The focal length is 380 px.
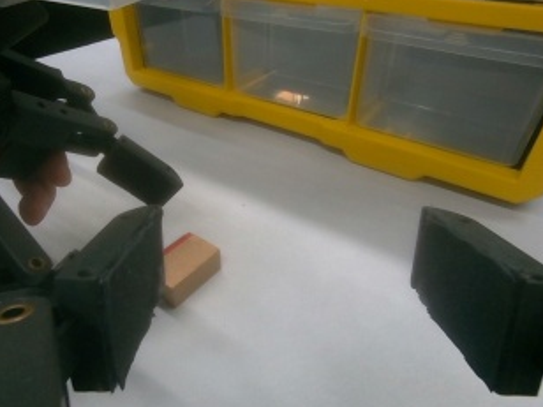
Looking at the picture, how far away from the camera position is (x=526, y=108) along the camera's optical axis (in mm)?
236

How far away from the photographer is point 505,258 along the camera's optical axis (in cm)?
7.5

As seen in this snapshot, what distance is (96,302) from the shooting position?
0.07m

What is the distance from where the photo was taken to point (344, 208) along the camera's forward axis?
258 millimetres

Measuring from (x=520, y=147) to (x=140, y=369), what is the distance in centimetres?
25.3

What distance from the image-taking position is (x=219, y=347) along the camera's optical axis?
0.564 feet

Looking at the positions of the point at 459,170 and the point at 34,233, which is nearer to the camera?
the point at 34,233

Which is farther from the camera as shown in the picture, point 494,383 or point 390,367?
point 390,367

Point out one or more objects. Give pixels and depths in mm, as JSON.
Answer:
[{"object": "block", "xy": [187, 265], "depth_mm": 191}]

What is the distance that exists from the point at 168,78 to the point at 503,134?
29.4 cm

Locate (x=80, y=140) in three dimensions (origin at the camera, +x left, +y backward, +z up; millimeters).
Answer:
(90, -175, 30)

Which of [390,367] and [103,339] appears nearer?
[103,339]

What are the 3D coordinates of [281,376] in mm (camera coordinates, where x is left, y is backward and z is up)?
(-4, -163, -73)

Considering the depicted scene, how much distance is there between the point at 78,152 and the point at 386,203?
0.633 feet

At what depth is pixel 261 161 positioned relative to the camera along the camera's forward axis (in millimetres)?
303

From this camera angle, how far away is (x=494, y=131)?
0.825 ft

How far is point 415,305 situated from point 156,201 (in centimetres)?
14.5

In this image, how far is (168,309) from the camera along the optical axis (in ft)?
0.61
